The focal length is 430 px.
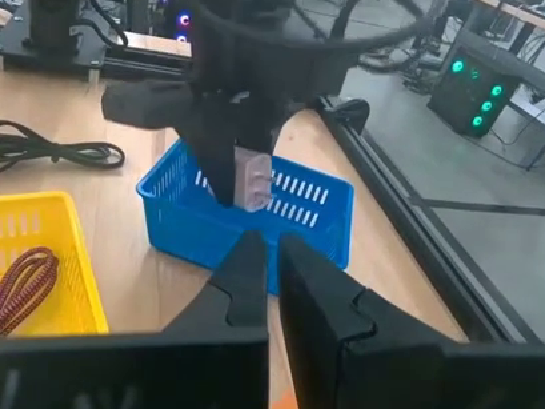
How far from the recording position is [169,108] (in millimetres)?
232

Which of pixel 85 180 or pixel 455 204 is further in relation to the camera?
pixel 455 204

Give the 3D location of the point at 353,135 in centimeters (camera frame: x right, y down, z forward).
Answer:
(10.2, -8.8, 56.1)

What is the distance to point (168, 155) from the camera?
33.0cm

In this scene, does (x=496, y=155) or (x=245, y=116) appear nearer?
(x=245, y=116)

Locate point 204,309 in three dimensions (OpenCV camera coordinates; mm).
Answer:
(-11, 17, 68)

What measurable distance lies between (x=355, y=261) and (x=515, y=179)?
117.65 inches

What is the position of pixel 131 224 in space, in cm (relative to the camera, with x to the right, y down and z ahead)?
(-11.3, 1.6, 34.0)

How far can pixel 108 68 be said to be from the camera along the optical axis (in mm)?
522

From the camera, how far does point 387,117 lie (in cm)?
321.1

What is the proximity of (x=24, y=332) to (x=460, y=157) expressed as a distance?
3111 millimetres

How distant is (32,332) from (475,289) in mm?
336

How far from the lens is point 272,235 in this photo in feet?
1.237

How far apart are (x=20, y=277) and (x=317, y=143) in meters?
0.381

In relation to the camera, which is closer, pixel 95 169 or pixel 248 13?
pixel 248 13

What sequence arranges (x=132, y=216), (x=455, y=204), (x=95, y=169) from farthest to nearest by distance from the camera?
(x=455, y=204) → (x=95, y=169) → (x=132, y=216)

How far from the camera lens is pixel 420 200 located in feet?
7.800

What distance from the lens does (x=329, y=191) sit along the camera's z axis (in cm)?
38.0

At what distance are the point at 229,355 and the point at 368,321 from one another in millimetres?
37

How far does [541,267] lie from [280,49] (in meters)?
2.364

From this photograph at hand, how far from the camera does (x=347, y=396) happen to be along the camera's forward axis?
0.201 feet

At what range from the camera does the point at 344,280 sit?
84mm

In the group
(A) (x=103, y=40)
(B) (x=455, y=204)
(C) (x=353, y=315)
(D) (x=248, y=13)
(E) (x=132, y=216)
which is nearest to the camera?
(C) (x=353, y=315)
